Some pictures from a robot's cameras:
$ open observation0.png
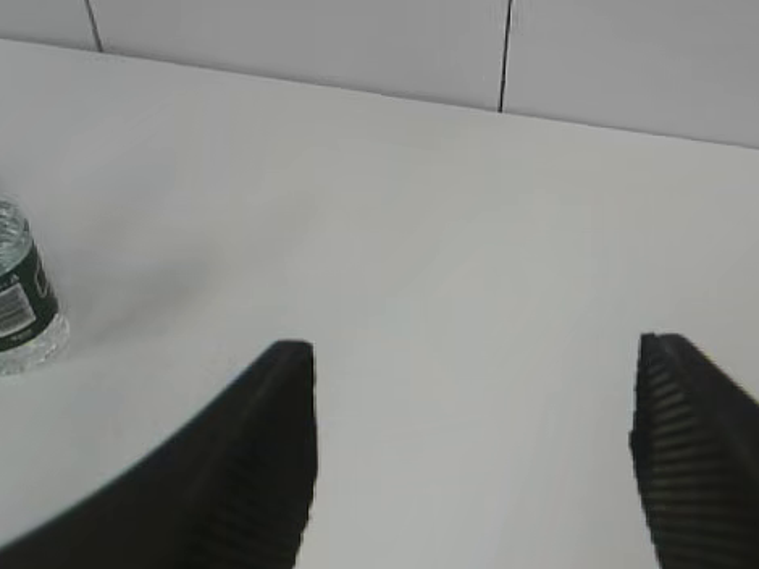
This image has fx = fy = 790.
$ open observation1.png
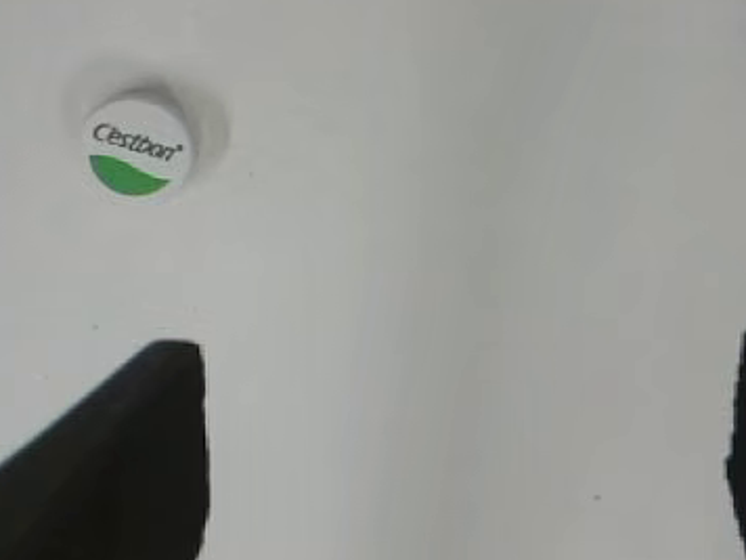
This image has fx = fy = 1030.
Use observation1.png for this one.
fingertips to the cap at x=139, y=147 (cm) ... 19.8
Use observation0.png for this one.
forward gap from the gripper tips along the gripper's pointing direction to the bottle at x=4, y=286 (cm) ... 29.6
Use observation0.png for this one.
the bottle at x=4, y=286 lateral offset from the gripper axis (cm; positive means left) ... 25.8
